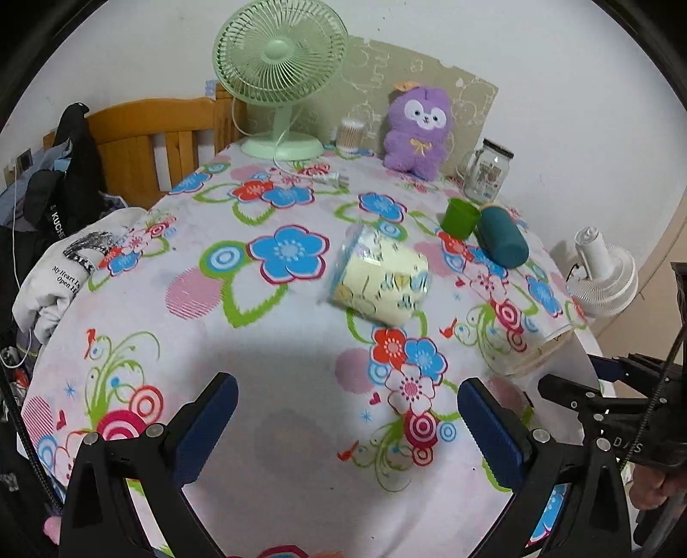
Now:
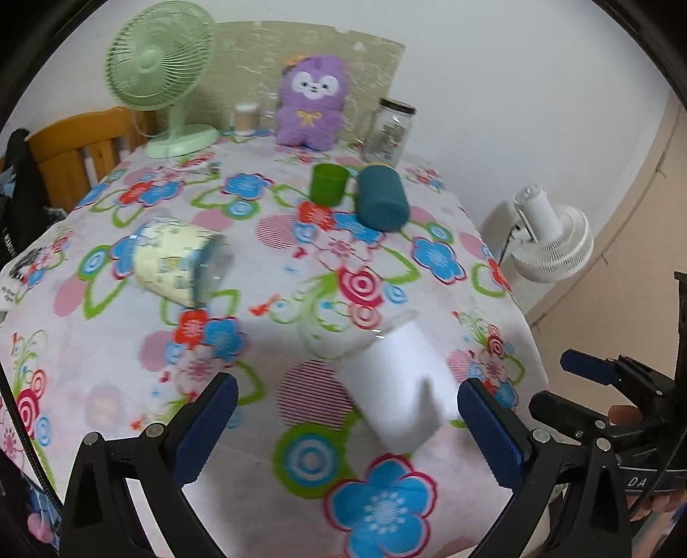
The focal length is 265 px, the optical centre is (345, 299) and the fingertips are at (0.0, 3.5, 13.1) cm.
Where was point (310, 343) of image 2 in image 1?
[490, 363]
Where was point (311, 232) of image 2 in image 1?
[460, 263]
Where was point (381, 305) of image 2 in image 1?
[524, 333]
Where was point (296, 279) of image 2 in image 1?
[464, 306]
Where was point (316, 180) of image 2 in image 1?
[450, 213]
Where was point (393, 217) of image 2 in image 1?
[517, 257]
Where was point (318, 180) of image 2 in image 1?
[453, 215]
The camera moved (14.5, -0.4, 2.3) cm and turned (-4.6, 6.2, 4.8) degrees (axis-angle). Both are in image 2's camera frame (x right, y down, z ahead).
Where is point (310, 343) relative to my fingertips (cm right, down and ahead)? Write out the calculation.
In image 1: (490, 363)
Lens distortion: too large to triangulate
Depth by eye ≈ 21.2 cm
Right of the camera = (x − centre x) × depth ÷ focal length = (310 − 345) × 21.2 ÷ 265 = -2.8 cm
Down from the camera = (y − centre y) × depth ÷ focal length = (343 − 299) × 21.2 ÷ 265 = 3.5 cm
Offset = (right, down, depth) − fingertips = (-2.8, 3.5, 21.2) − (0.0, 3.5, 13.1) = (-2.8, 0.0, 8.1) cm
Between the fingers? no
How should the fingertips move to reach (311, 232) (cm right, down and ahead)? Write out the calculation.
In image 1: (460, 263)
Lens distortion: too large to triangulate
Depth by eye ≈ 30.0 cm
Right of the camera ≈ -4.0 cm
Down from the camera ≈ -7.8 cm
Offset = (right, down, depth) − fingertips = (-4.0, -7.8, 30.0) − (0.0, 3.5, 13.1) = (-4.0, -11.3, 16.9) cm
Between the fingers? no
